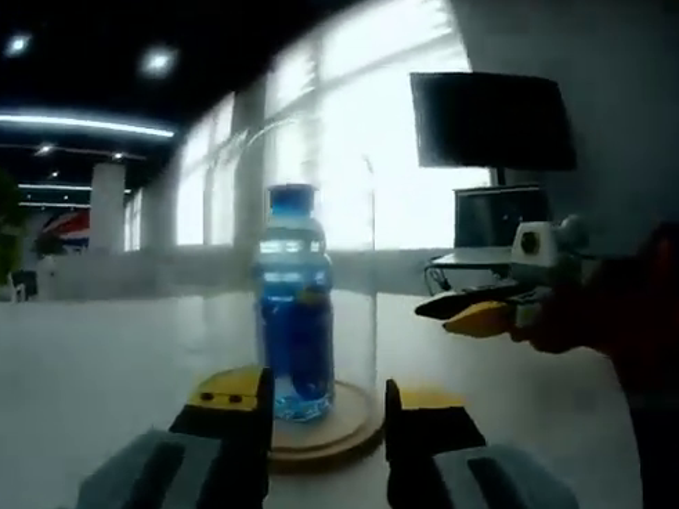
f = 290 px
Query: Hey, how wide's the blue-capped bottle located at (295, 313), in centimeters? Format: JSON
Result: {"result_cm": 6.0}
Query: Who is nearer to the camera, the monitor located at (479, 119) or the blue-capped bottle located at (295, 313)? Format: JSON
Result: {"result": "blue-capped bottle"}
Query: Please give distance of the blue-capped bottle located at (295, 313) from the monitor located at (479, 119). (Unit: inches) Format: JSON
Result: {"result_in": 38.9}
